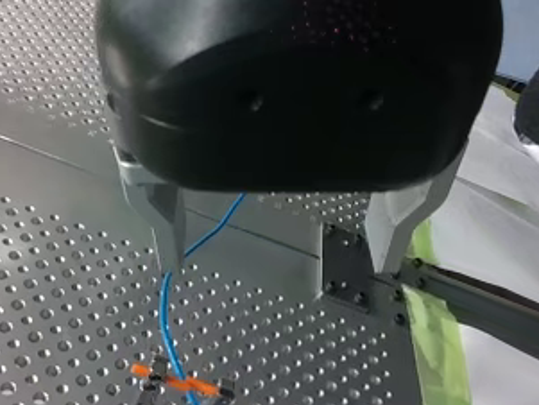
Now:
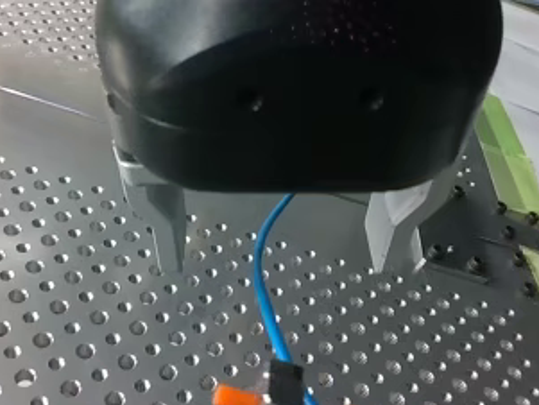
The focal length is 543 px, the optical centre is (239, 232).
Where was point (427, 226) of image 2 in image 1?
[329, 265]
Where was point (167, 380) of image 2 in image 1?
[120, 369]
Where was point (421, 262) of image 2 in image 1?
[320, 294]
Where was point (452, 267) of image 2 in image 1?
[342, 299]
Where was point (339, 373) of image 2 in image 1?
[244, 372]
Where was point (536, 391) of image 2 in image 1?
[388, 394]
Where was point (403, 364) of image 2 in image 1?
[292, 368]
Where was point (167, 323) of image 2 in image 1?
[123, 329]
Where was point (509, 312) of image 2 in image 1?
[381, 335]
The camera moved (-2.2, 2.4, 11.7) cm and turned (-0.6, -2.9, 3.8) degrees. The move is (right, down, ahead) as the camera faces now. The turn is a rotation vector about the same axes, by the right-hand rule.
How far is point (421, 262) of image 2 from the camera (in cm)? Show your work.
In image 1: (320, 294)
Lens distortion: small
Without the rotation = (320, 294) rotated by (0.6, 2.9, -3.8) degrees = (352, 282)
Shift in x = 352 - 421 = -69 px
Pixels from centre = 352 - 239 = 113 px
Depth = (focal length × move right - pixels from centre × move ahead) / shift = (543 × (-2.2) - 113 × 11.7) / (-69) = (-1194.6 - 1322.1) / (-69) = -2516.7 / (-69) = 36.5 cm
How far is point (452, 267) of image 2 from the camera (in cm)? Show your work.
In image 1: (342, 299)
Lens distortion: small
Without the rotation = (342, 299) rotated by (0.6, 2.9, -3.8) degrees = (375, 286)
Shift in x = 375 - 452 = -77 px
Pixels from centre = 375 - 239 = 136 px
Depth = (focal length × move right - pixels from centre × move ahead) / shift = (543 × (-2.2) - 136 × 11.7) / (-77) = (-1194.6 - 1591.2) / (-77) = -2785.8 / (-77) = 36.2 cm
